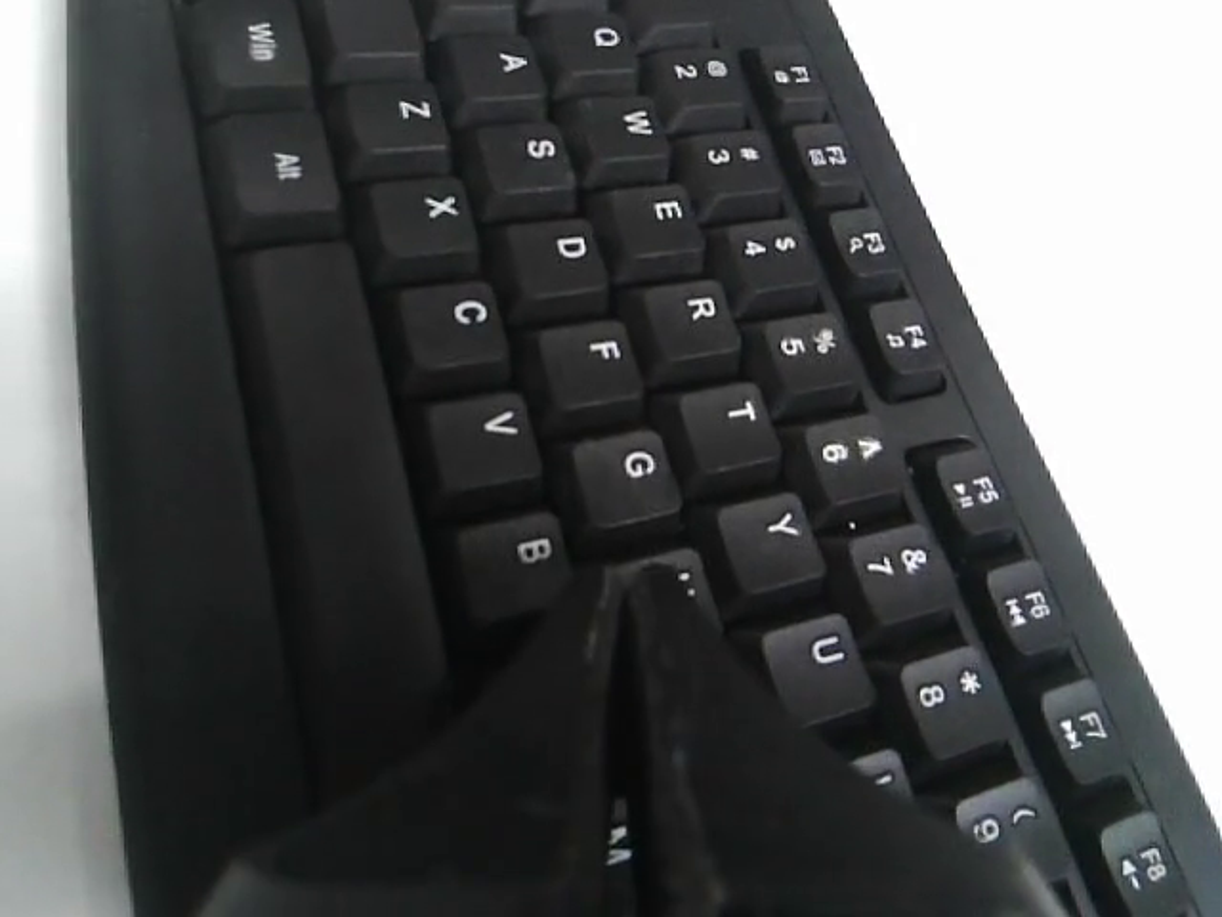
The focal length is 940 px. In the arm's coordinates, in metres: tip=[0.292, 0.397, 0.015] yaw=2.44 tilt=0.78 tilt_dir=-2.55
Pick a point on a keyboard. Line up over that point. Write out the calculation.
Keyboard: at (478, 300)
Where the gripper would land: (607, 689)
Gap right in the image: about -0.021 m
Gap up in the image: about 0.057 m
Image right, in the arm's axes = (cos(yaw), sin(yaw)) = (cos(2.44), sin(2.44)) = (-0.764, 0.645)
Image up, in the arm's axes = (-sin(yaw), cos(yaw)) = (-0.645, -0.764)
Move = gap right * image right + gap up * image up = -0.021 * (-0.764, 0.645) + 0.057 * (-0.645, -0.764) = (-0.021, -0.057) m
New position = tip + move = (0.292, 0.397) + (-0.021, -0.057) = (0.271, 0.340) m
Length of the move = sqrt((-0.021)^2 + (-0.057)^2) = 0.061 m
Lined up to begin with (within 0.02 m)? 0.061 >= 0.02, so no
